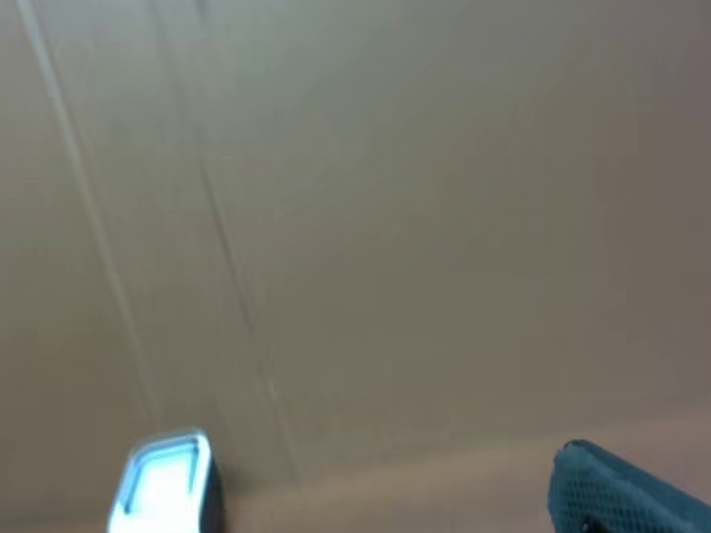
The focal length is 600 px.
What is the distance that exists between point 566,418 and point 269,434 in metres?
0.31

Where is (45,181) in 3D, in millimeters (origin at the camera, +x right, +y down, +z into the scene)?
(-349, -96, 626)

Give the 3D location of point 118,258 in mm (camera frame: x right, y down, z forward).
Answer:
(-264, -9, 636)

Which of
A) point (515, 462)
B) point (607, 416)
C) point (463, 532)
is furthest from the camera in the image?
point (607, 416)

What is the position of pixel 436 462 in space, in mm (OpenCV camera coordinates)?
(79, 198, 627)

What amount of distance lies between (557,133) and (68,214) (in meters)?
0.51

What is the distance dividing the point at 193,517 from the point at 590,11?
0.58 meters

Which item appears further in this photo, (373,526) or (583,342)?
(583,342)

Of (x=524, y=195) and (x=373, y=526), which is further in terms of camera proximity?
(x=524, y=195)

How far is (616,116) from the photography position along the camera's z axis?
0.58m

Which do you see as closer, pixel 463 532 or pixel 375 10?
pixel 463 532

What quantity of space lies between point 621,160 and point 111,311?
21.46 inches

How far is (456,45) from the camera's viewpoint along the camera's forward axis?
57.8 centimetres

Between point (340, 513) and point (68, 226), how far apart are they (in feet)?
1.37

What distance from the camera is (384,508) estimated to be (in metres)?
0.57

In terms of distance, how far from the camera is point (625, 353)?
2.031ft

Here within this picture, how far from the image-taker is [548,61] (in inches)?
22.71

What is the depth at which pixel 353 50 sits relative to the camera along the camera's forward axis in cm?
58.4

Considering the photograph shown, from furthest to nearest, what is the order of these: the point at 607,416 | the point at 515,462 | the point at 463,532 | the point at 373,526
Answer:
the point at 607,416, the point at 515,462, the point at 373,526, the point at 463,532

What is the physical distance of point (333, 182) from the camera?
60.7 cm

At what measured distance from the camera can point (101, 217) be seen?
2.064ft

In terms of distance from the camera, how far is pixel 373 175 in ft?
1.98

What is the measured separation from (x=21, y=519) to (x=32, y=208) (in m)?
0.39
